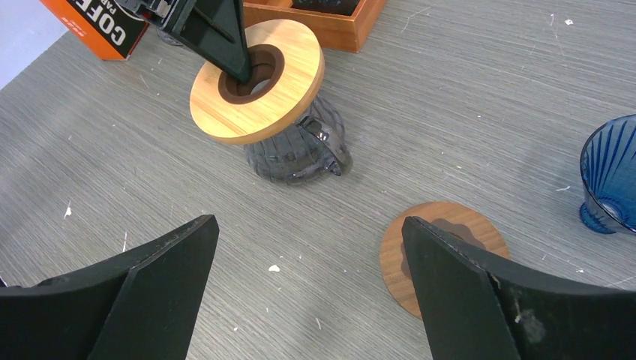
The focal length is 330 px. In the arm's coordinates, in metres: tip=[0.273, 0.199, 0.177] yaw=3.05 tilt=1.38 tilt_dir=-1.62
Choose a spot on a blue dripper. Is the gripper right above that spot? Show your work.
Blue dripper: pixel (610, 176)
Where the gripper would land: (346, 290)
Error right in the picture ≈ 0.216 m
Error up in the picture ≈ 0.069 m
Picture right, in the arm's axes = (cos(yaw), sin(yaw)) = (cos(3.05), sin(3.05)) = (-0.996, 0.091)
Picture up, in the arm's axes = (-sin(yaw), cos(yaw)) = (-0.091, -0.996)
Move = error right × picture right + error up × picture up = 0.216 × (-0.996, 0.091) + 0.069 × (-0.091, -0.996) = (-0.221, -0.049) m
New position = tip + move = (0.273, 0.199) + (-0.221, -0.049) = (0.052, 0.150) m
Distance to move = √((-0.221)² + (-0.049)²) = 0.226 m
Lined up (within 0.02 m)? 0.226 ≥ 0.02, so no
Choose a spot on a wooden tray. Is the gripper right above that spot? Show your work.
Wooden tray: pixel (331, 31)
Where the gripper would land: (346, 290)
Error right in the picture ≈ 0.002 m
Error up in the picture ≈ 0.296 m
Picture right, in the arm's axes = (cos(yaw), sin(yaw)) = (cos(3.05), sin(3.05)) = (-0.996, 0.091)
Picture up, in the arm's axes = (-sin(yaw), cos(yaw)) = (-0.091, -0.996)
Move = error right × picture right + error up × picture up = 0.002 × (-0.996, 0.091) + 0.296 × (-0.091, -0.996) = (-0.029, -0.295) m
New position = tip + move = (0.273, 0.199) + (-0.029, -0.295) = (0.244, -0.096) m
Distance to move = √((-0.029)² + (-0.295)²) = 0.296 m
Lined up (within 0.02 m)? 0.296 ≥ 0.02, so no
